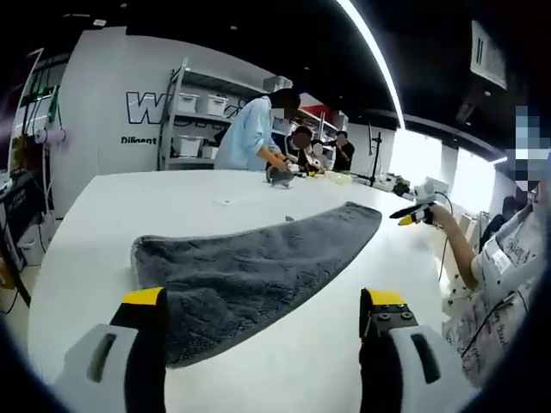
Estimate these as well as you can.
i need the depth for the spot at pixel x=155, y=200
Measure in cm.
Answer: It's roughly 45.2 centimeters from the lens.
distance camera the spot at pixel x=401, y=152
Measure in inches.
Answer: About 171.3 inches from the camera.
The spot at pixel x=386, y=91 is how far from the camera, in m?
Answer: Close to 2.771 meters.
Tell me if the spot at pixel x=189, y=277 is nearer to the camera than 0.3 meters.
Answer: yes
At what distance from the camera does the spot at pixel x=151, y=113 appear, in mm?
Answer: Around 1827 millimeters.
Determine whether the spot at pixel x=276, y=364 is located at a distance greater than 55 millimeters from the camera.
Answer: yes
